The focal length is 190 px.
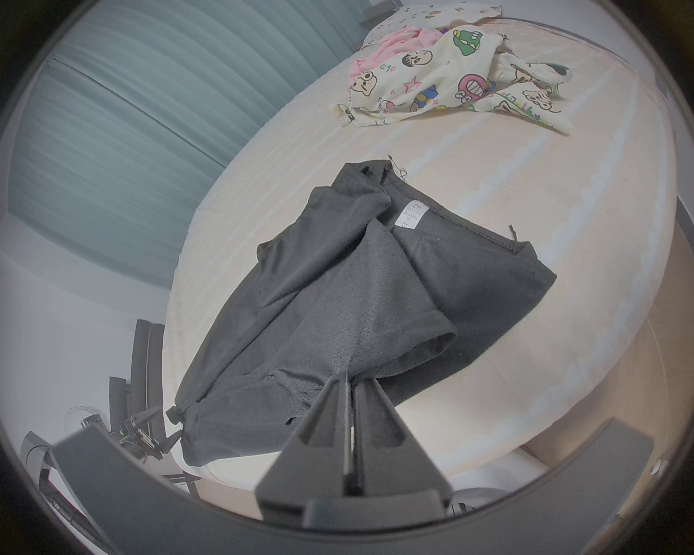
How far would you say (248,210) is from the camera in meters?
0.381

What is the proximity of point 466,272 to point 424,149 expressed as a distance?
0.530 feet

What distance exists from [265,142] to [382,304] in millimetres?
804

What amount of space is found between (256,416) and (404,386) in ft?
0.533

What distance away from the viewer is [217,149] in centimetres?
104.3

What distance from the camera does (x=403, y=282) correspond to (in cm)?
11.2

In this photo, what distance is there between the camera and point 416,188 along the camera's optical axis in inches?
6.66

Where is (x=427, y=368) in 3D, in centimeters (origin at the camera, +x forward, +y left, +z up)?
(9.8, -4.7, -5.3)

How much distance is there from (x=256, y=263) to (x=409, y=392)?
27.3 cm

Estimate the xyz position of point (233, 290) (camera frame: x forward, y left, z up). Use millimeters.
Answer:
(297, 197, -22)

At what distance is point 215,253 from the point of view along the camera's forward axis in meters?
0.418

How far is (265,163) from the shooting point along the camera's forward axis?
46.3 cm

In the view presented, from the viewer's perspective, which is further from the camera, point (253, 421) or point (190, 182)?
point (190, 182)

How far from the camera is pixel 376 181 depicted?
0.189m

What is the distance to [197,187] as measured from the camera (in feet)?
3.858

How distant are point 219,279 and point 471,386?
0.434m

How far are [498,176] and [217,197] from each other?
969mm

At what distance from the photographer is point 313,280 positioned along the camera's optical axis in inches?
7.48

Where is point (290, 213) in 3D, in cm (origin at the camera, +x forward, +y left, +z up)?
(27.2, 8.6, 9.9)

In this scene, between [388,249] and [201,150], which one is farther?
[201,150]

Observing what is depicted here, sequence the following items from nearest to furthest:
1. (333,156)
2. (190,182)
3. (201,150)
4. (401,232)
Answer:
(401,232) → (333,156) → (201,150) → (190,182)

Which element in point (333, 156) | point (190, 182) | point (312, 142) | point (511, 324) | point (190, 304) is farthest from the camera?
point (190, 182)

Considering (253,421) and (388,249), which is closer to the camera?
(388,249)
